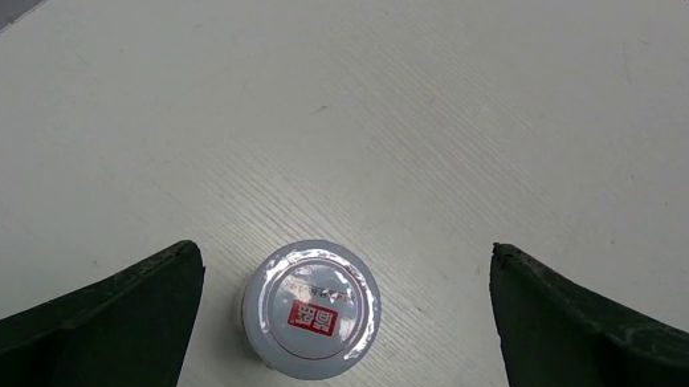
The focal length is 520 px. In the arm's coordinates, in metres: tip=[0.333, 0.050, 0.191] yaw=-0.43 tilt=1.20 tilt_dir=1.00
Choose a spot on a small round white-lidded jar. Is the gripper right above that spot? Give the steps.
Small round white-lidded jar: pixel (312, 300)
Spot straight below the gripper: (286, 285)
Offset right in the picture: about 0.011 m
Offset up in the picture: about -0.006 m
Picture right, in the arm's axes = (cos(yaw), sin(yaw)) = (cos(-0.43), sin(-0.43)) = (0.909, -0.417)
Picture up, in the arm's axes = (-sin(yaw), cos(yaw)) = (0.417, 0.909)
Move = offset right * picture right + offset up * picture up = 0.011 * (0.909, -0.417) + (-0.006) * (0.417, 0.909) = (0.007, -0.010) m
Goal = tip + move = (0.333, 0.050) + (0.007, -0.010) = (0.340, 0.040) m
Distance to move = sqrt(0.007^2 + (-0.010)^2) = 0.012 m
Lined up (within 0.02 m)? 0.012 < 0.02, so yes
